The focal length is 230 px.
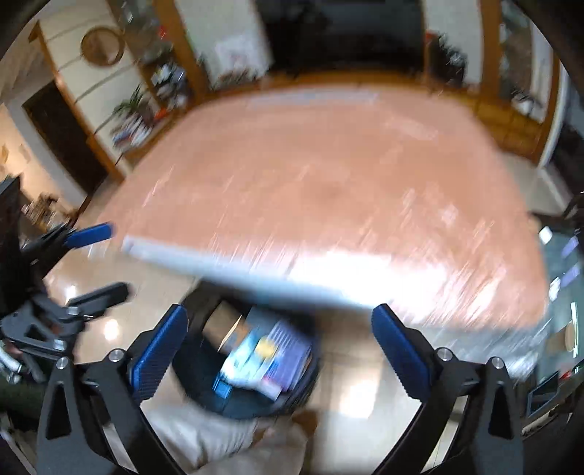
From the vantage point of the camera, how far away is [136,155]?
146.3cm

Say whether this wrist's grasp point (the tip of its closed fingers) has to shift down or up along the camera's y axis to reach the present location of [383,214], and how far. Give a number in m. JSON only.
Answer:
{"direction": "up", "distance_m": 0.066}

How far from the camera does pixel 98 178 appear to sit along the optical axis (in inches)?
92.12

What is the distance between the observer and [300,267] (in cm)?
18.3

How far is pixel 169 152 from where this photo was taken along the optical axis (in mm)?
387

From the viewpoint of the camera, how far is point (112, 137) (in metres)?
1.307

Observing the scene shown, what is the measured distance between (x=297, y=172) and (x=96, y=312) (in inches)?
9.55

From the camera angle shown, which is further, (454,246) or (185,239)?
(185,239)

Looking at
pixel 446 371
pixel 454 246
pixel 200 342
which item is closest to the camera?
pixel 446 371

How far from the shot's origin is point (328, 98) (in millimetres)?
363

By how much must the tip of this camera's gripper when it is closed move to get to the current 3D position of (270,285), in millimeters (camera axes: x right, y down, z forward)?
(-9, -8, 37)

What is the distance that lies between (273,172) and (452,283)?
0.735ft

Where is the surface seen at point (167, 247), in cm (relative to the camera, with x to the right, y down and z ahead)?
(-11.7, 0.1, 21.1)

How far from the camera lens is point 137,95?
53.95 inches

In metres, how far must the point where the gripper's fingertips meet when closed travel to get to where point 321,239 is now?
0.084

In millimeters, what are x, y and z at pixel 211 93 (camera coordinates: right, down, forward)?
(-659, -1440, 1675)

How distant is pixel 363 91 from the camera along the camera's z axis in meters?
0.368

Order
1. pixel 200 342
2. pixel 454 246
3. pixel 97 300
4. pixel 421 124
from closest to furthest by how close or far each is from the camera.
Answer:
pixel 97 300 < pixel 454 246 < pixel 421 124 < pixel 200 342

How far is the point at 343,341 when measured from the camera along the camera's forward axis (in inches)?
18.02

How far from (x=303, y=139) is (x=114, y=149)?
1.919 meters

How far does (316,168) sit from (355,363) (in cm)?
40.4

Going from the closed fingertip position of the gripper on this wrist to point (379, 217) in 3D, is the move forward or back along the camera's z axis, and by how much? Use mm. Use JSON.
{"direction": "forward", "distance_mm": 62}

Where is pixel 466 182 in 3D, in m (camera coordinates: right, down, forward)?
(0.217, -0.075, 0.188)

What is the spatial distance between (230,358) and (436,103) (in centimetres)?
63.3

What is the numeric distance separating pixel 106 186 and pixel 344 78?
121.85 inches

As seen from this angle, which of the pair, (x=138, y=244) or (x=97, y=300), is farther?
(x=138, y=244)

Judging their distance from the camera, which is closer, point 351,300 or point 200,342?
point 351,300
